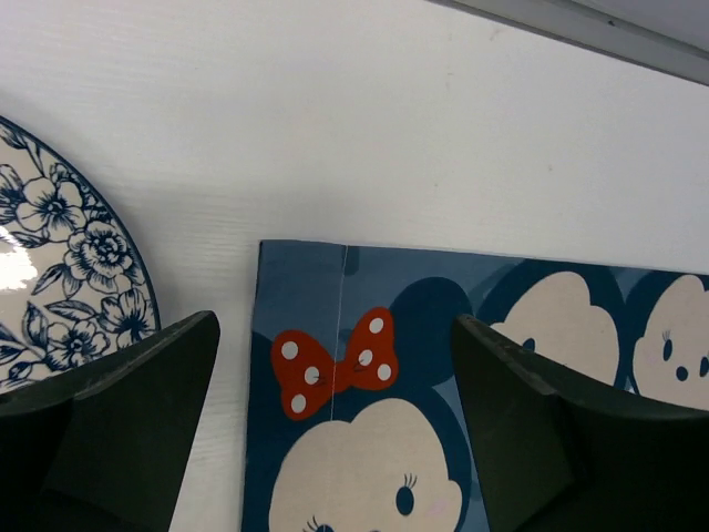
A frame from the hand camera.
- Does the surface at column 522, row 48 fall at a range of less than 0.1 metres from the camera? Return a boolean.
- False
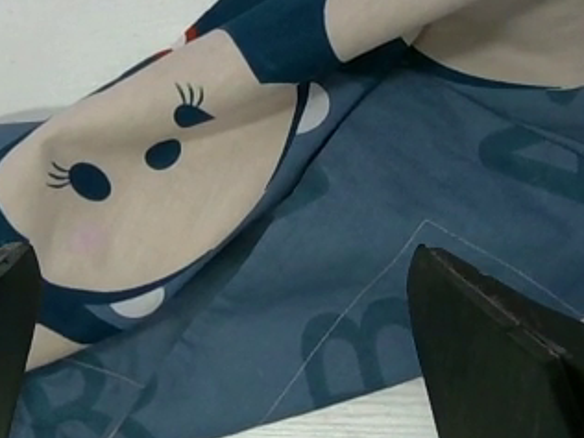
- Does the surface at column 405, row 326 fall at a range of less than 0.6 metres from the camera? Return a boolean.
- True
